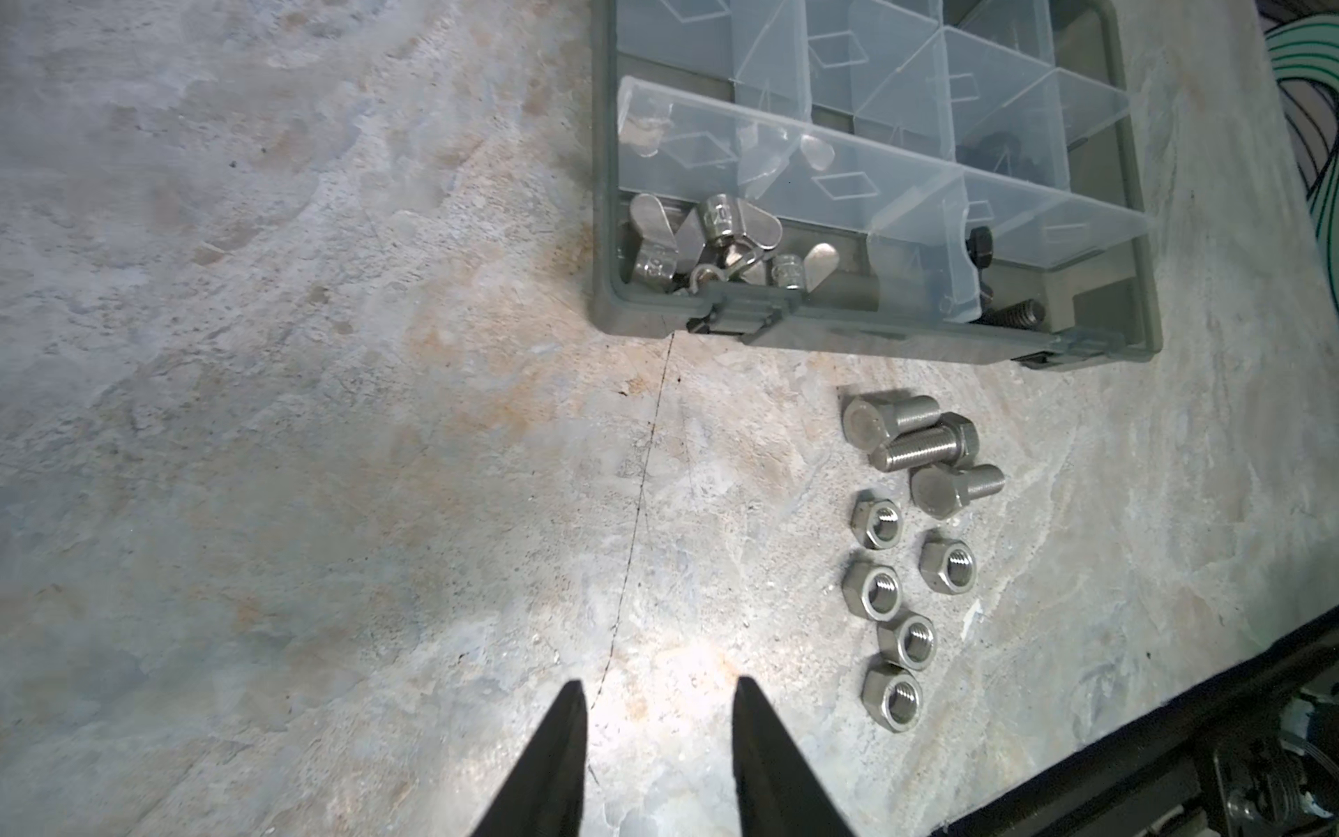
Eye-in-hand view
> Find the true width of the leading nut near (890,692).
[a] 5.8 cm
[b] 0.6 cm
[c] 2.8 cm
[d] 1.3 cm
c
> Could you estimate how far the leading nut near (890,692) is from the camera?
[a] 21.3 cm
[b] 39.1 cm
a
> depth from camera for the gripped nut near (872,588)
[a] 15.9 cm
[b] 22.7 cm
b
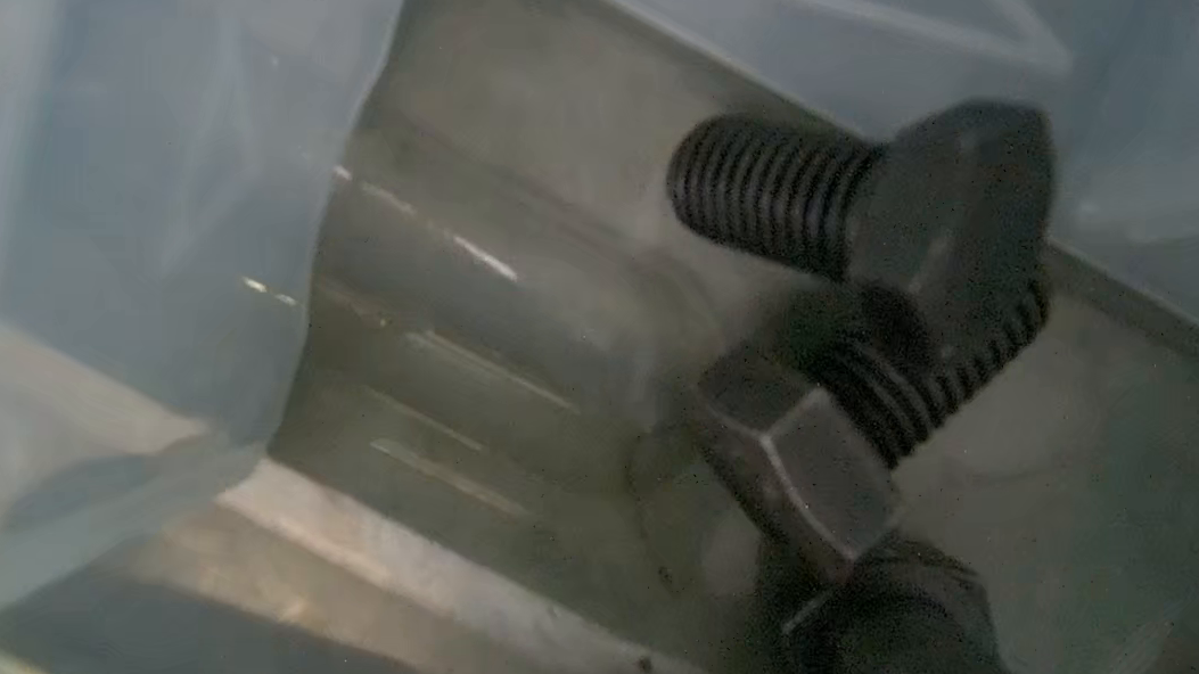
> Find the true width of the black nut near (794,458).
1.2 cm
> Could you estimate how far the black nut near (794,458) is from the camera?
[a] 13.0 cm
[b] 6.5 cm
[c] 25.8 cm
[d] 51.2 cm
b
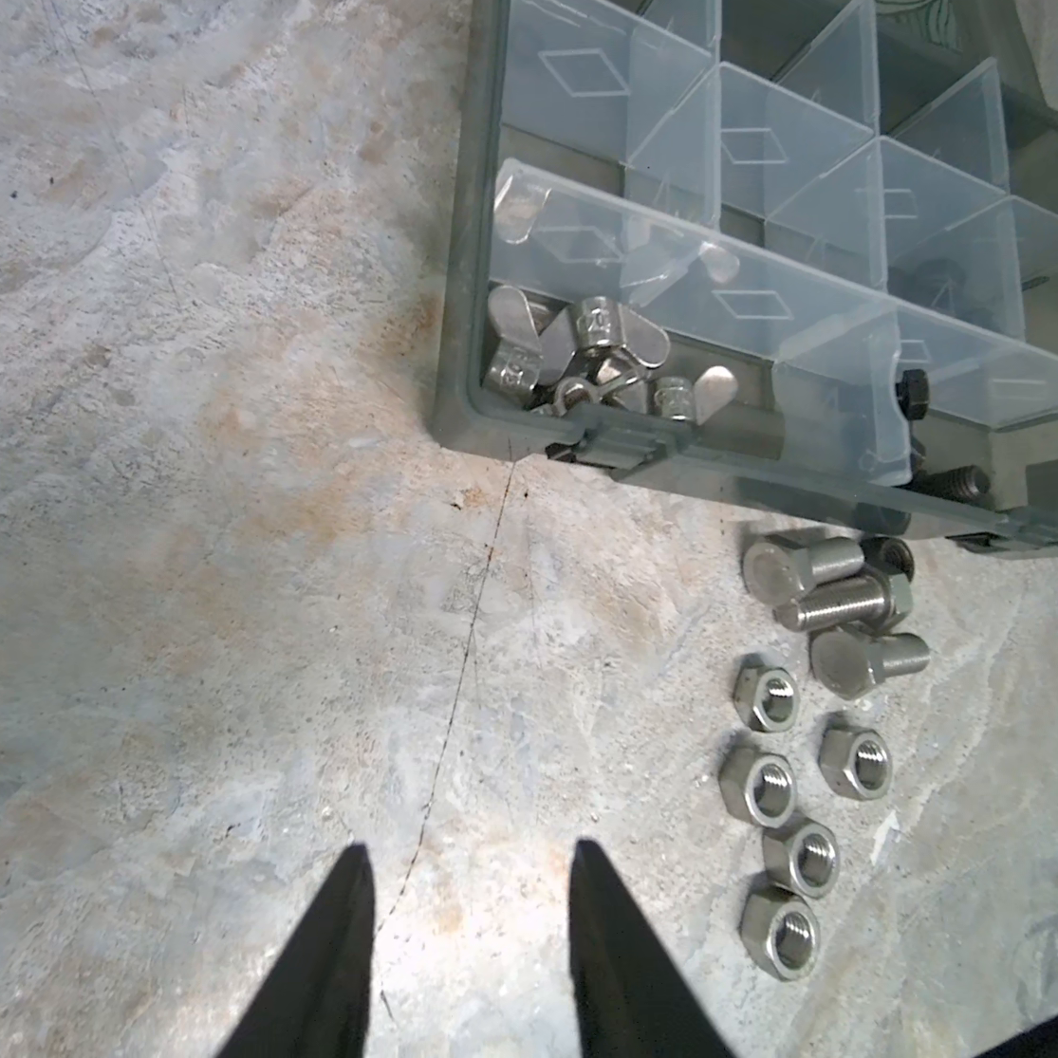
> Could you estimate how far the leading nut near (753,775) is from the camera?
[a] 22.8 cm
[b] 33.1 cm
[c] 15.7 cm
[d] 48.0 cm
a
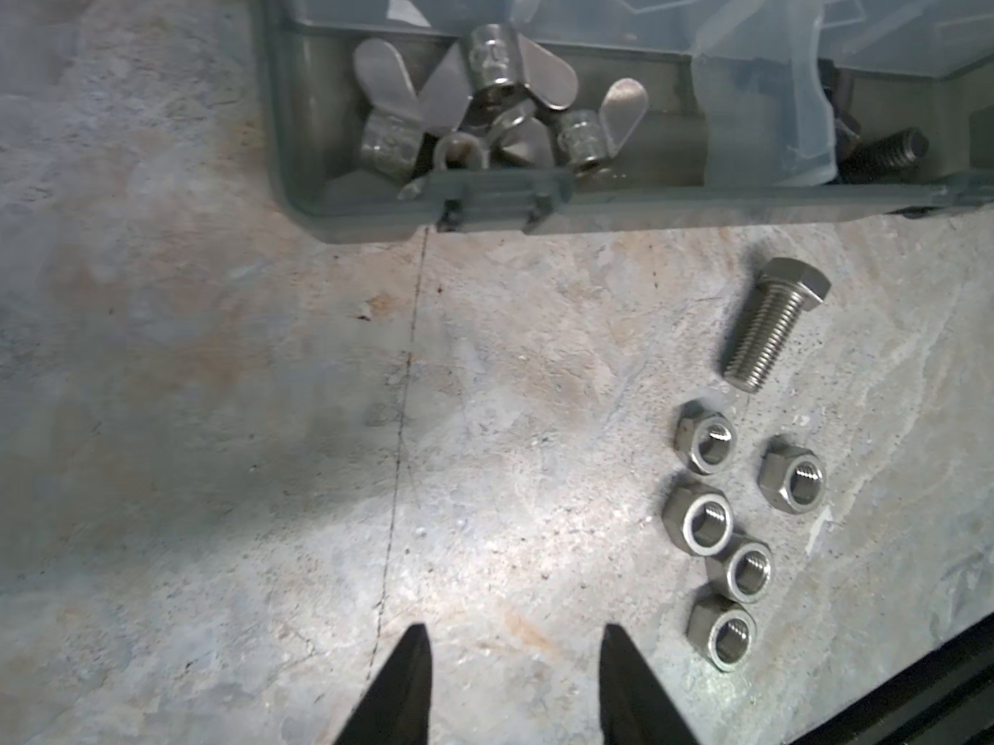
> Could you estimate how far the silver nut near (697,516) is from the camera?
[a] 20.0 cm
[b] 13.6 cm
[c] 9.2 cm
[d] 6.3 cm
a
